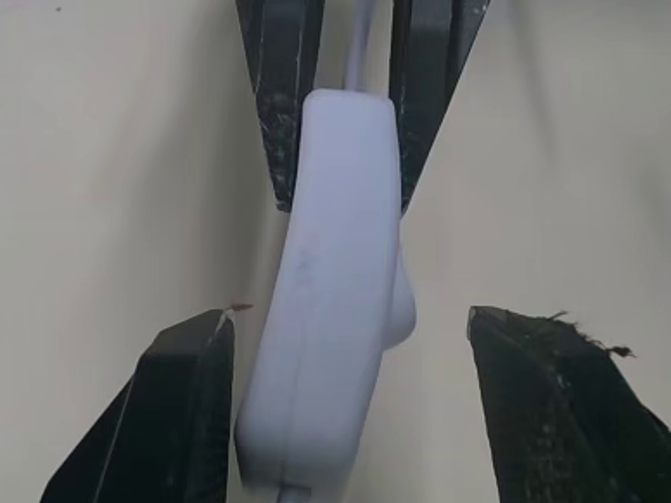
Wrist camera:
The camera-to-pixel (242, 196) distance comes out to 21.2 cm.
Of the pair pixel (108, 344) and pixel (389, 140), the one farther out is pixel (108, 344).
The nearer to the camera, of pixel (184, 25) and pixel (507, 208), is pixel (507, 208).
